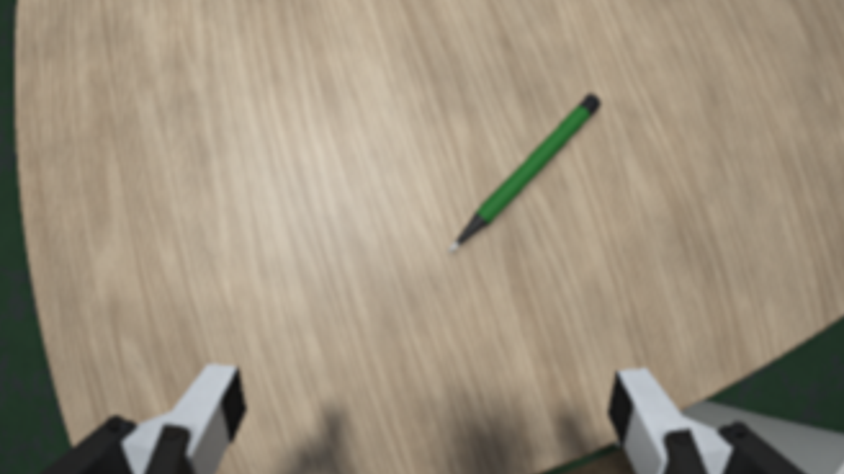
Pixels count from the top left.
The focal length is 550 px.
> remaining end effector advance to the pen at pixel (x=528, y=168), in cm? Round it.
Approx. 16 cm.
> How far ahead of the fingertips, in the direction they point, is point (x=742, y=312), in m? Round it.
Approx. 0.14 m.
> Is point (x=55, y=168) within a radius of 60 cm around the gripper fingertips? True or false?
True.
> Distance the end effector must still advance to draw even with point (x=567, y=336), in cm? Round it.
Approx. 13 cm.
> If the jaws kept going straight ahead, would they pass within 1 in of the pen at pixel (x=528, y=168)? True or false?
False.
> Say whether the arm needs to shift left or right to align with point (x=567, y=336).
Right.
